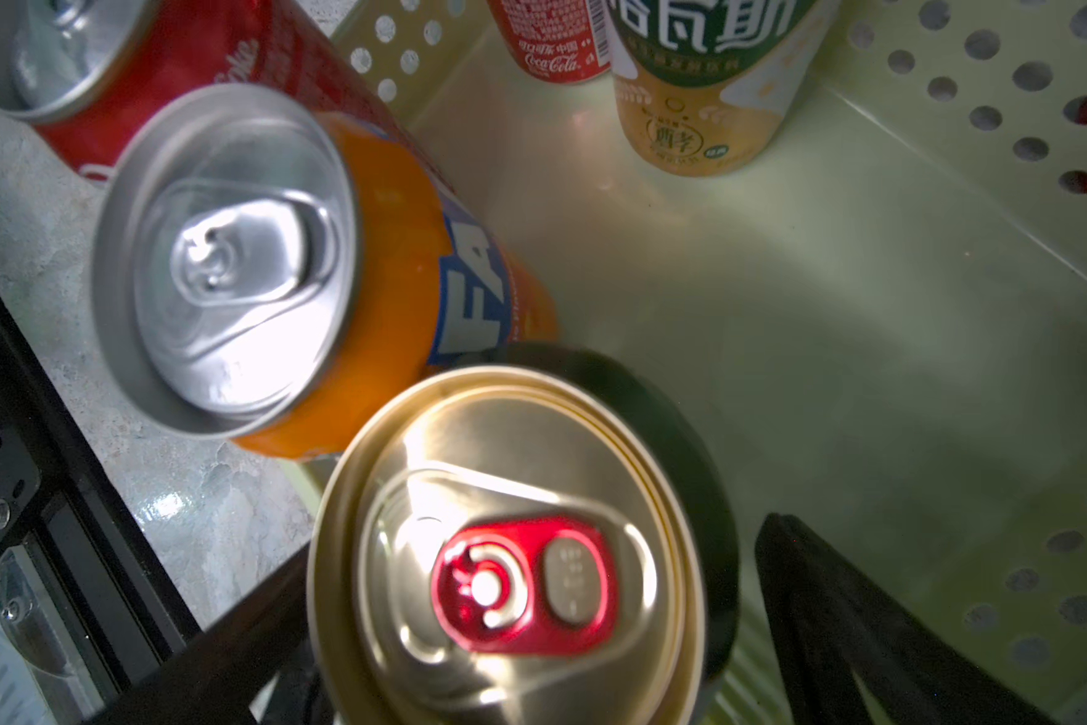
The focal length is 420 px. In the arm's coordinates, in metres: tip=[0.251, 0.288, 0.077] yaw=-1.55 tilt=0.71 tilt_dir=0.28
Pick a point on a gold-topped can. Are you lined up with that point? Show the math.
Gold-topped can: pixel (505, 563)
Going straight down, the gripper lands at: (606, 551)
Offset right in the picture ≈ -0.004 m
Offset up in the picture ≈ 0.015 m (measured in the arm's xy plane; from this camera angle, the point appears below the landing spot)
Picture right, in the arm's axes = (cos(yaw), sin(yaw)) = (cos(-1.55), sin(-1.55)) = (0.021, -1.000)
Picture up, in the arm's axes = (-sin(yaw), cos(yaw)) = (1.000, 0.021)
Move = offset right × picture right + offset up × picture up = -0.004 × (0.021, -1.000) + 0.015 × (1.000, 0.021) = (0.015, 0.004) m
Target = tip + move = (0.251, 0.288) + (0.015, 0.004) = (0.266, 0.292) m
Length of the move = √(0.015² + 0.004²) = 0.016 m
Lined up (within 0.02 m)? 0.016 < 0.02, so yes
